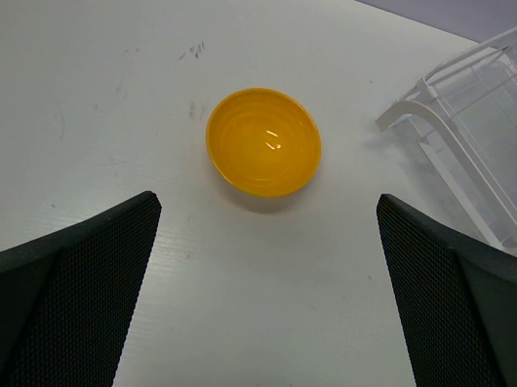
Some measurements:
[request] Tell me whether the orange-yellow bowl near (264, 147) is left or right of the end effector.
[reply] Left, I think.
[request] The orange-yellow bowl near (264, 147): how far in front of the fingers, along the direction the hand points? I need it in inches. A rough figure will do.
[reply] The orange-yellow bowl near (264, 147) is 8 inches ahead.
